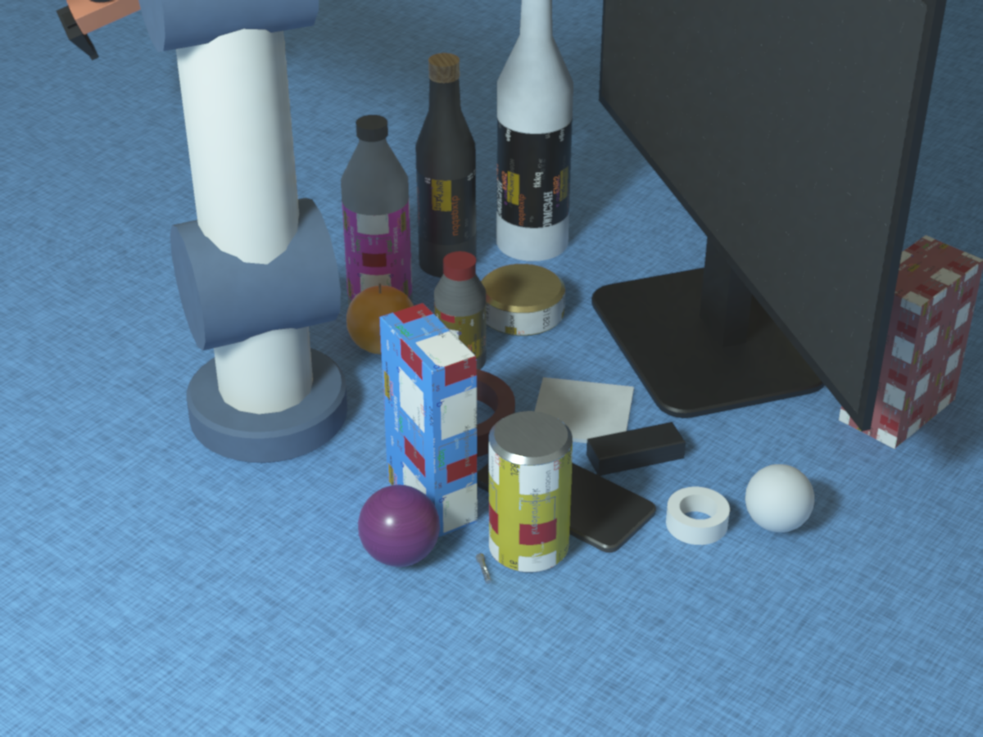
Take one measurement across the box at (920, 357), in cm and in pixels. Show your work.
True size ≈ 18.0 cm
Endpoints: (902, 441), (946, 244)
Size in the image = √((946 − 902)² + (441 − 244)²) = 202 px
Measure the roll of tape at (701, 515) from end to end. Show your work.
True size ≈ 5.1 cm
Endpoints: (666, 513), (728, 518)
Size in the image = √((728 − 666)² + (518 − 513)²) = 62 px
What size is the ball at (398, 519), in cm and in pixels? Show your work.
True size ≈ 6.5 cm
Endpoints: (398, 485), (398, 567)
Size in the image = 567 − 485 = 82 px
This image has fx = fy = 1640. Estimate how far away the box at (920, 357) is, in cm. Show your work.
Distance from the camera = focal length × true size ÷ size in the image = 1640 × 18.0 ÷ 202 = 146.1 cm
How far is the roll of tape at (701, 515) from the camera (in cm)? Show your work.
Distance from the camera = focal length × true size ÷ size in the image = 1640 × 5.1 ÷ 62 = 134.9 cm
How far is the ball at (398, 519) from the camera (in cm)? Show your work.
Distance from the camera = focal length × true size ÷ size in the image = 1640 × 6.5 ÷ 82 = 130.0 cm
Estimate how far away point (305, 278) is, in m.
1.372
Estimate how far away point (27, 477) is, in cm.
143.3
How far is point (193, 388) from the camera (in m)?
1.479
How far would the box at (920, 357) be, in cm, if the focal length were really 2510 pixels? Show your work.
Distance from the camera = focal length × true size ÷ size in the image = 2510 × 18.0 ÷ 202 = 223.7 cm
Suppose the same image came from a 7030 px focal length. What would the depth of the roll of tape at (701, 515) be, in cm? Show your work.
Distance from the camera = focal length × true size ÷ size in the image = 7030 × 5.1 ÷ 62 = 578.3 cm
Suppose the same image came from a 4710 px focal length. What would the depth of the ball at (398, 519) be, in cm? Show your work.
Distance from the camera = focal length × true size ÷ size in the image = 4710 × 6.5 ÷ 82 = 373.4 cm
